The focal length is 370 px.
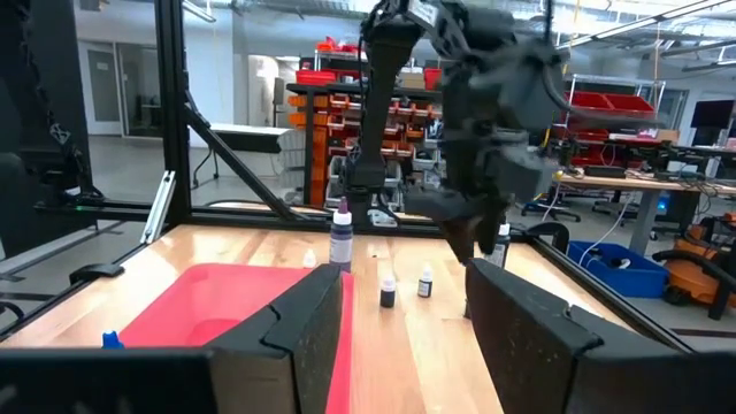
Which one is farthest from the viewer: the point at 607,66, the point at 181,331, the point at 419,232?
the point at 607,66

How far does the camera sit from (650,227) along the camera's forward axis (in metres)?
2.57

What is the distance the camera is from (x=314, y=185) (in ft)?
8.00

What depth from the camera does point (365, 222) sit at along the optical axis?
0.77 meters

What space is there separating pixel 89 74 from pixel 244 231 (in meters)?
4.25

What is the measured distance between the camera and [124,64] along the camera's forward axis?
386.4 cm

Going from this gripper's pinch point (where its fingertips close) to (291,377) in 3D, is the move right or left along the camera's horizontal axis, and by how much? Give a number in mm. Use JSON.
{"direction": "left", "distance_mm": 22}

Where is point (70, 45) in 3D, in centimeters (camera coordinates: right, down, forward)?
(-160.8, -88.1, 200.5)

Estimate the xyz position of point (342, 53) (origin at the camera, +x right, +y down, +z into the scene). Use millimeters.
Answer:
(-210, -1303, 3143)

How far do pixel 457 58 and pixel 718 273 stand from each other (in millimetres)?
2491

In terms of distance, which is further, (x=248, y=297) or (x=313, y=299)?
(x=248, y=297)

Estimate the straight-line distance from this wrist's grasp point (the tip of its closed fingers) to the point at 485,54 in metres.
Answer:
0.31

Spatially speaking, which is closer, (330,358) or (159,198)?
(330,358)

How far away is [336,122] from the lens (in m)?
2.23

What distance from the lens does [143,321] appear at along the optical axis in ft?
1.09

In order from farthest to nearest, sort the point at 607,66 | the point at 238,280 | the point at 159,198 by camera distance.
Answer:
the point at 607,66 > the point at 159,198 > the point at 238,280

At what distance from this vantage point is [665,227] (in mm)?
2896

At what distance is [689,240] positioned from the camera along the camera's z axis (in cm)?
219.0

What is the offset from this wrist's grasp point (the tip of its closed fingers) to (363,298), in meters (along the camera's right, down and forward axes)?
(-0.015, 0.106, 0.406)

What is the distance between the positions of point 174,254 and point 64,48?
6.885ft

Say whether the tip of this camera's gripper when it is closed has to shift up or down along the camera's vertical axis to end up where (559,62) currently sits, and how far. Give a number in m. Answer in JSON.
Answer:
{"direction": "up", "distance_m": 0.143}

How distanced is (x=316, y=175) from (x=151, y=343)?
2097mm

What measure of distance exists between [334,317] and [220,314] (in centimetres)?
40.0

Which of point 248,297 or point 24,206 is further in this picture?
point 24,206

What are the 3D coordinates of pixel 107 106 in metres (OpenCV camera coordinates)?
(-2.741, -1.072, 3.905)

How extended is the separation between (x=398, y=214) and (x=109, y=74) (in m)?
4.30

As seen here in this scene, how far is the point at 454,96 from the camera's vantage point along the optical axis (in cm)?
38.0
